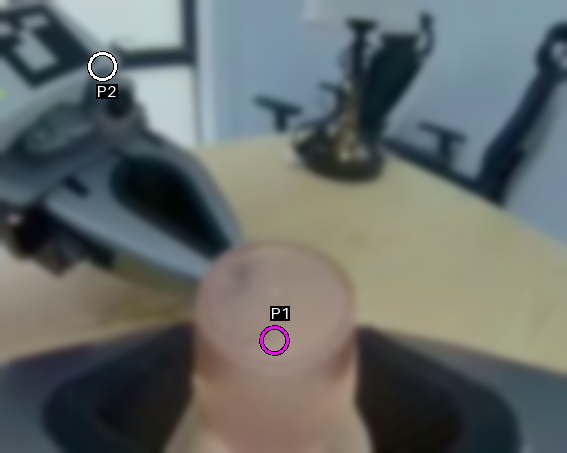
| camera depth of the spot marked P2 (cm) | 11.5 |
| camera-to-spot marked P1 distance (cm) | 8.1 |
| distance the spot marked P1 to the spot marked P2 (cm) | 15.9 |
